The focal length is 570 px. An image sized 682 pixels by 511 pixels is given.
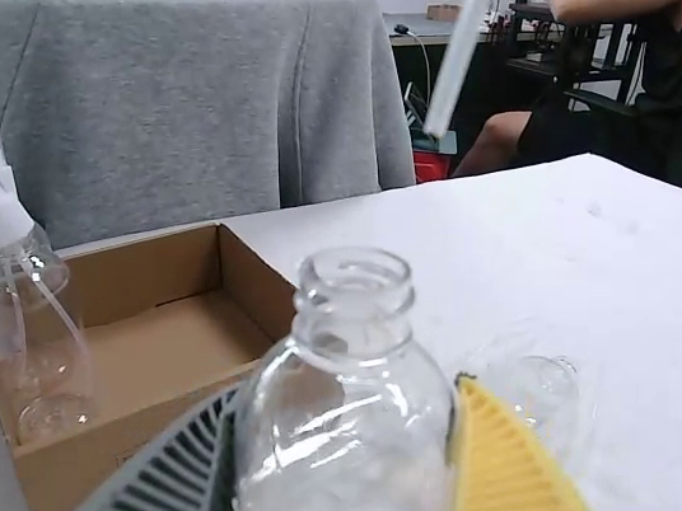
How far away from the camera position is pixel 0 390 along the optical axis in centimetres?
27.2

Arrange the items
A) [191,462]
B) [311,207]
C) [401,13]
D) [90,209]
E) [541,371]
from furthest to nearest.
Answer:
[401,13]
[311,207]
[90,209]
[541,371]
[191,462]

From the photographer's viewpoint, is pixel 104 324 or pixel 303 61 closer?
pixel 104 324

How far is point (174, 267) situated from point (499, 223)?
1.002 ft

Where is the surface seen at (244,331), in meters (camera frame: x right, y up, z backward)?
(-0.063, -0.050, -0.375)

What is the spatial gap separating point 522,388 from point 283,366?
26.3 cm

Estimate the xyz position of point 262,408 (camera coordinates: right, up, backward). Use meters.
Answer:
(-0.015, -0.029, -0.106)

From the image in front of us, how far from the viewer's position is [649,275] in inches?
18.08

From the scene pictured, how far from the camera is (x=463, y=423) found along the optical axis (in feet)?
0.341

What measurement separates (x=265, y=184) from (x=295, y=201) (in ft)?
0.195

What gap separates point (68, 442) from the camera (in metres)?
0.229

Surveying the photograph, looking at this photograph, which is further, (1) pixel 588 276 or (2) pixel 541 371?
(1) pixel 588 276

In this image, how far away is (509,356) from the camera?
0.363m

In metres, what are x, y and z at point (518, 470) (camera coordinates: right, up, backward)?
(0.028, -0.035, -0.092)

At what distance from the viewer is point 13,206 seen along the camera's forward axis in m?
0.239

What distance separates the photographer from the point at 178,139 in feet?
1.497

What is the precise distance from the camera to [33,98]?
39.1cm

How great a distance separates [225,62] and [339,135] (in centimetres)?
14.0

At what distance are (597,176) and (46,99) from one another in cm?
56.3

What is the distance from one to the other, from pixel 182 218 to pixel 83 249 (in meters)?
0.084

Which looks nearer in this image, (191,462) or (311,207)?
(191,462)

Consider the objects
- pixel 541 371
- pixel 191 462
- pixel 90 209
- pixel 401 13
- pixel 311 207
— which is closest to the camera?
pixel 191 462

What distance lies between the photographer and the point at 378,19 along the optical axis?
51.7 centimetres
